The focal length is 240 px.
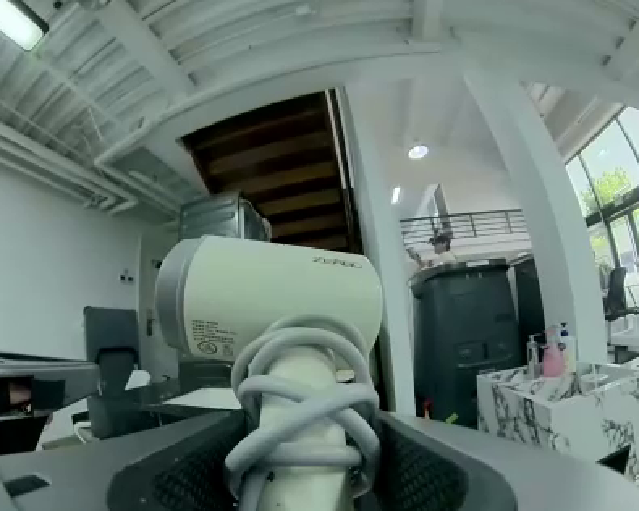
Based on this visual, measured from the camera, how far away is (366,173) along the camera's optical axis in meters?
1.395

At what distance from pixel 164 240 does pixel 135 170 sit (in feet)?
4.529

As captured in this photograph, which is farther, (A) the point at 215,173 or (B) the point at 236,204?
(A) the point at 215,173

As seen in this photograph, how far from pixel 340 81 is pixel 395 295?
149.6 centimetres

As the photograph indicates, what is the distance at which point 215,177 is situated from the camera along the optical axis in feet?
7.337

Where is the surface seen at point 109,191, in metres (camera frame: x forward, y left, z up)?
(2.077, 2.169, 0.751)

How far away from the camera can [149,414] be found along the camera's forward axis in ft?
1.731

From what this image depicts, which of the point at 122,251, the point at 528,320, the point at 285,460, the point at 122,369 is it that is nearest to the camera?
the point at 285,460

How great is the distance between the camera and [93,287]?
1.974 meters

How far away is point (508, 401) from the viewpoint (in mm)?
573

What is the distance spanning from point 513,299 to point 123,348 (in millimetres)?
3365

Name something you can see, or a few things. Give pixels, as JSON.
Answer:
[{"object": "grey cord", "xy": [295, 374]}, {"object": "hair dryer", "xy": [270, 301]}]

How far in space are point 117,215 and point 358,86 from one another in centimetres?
289.9

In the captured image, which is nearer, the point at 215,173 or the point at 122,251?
the point at 215,173

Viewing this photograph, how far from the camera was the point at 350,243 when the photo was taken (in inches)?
106.27

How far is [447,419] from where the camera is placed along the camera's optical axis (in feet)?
3.343

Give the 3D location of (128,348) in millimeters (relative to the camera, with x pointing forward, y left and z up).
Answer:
(2063, 2048, -927)

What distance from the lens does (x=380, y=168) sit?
4.554ft
